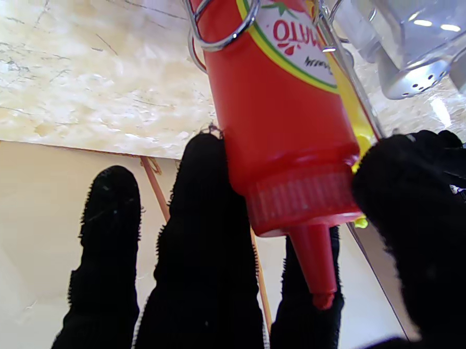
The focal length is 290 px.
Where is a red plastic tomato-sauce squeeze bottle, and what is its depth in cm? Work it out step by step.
Pixel: (281, 119)
Edges: (228, 161), (353, 131)
Span in the image = √((353 - 228)² + (161 - 131)²) = 129 px
Real span ≈ 4.1 cm
Depth = focal length × real span / span in the image = 290 × 4.1 / 129 = 9.2 cm
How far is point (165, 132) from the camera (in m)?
0.33
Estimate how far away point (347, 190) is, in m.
0.08
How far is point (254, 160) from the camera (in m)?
0.09
